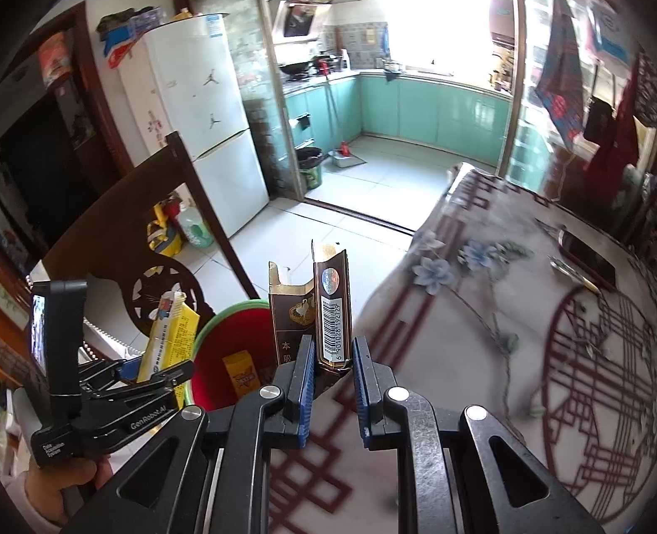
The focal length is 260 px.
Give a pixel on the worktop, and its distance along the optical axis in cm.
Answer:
[475, 329], 28.0 cm

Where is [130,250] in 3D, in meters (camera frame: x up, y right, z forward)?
(0.034, -0.353, 0.362)

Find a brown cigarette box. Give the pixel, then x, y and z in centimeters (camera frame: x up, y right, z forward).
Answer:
[331,311], at (-2.0, 0.2, 11.6)

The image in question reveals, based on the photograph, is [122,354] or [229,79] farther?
[229,79]

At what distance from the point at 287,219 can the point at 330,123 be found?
1002mm

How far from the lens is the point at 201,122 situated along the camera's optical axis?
112.7 centimetres

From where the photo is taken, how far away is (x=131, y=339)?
1166mm

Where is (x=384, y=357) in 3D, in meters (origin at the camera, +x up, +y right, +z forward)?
(-0.103, 0.063, 0.275)

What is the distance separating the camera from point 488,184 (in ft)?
1.594

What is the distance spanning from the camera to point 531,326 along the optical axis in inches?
10.41

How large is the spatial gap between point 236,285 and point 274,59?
1.334m

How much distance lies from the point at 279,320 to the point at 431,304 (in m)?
0.228

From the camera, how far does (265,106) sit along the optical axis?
1.394 m

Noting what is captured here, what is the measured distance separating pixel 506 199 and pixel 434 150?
2.182m

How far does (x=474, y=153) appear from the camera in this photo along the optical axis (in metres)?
2.059

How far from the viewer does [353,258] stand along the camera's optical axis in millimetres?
1398

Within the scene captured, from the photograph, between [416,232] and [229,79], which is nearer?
[416,232]

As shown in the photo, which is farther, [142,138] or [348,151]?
[348,151]

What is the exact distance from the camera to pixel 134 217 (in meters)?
0.355
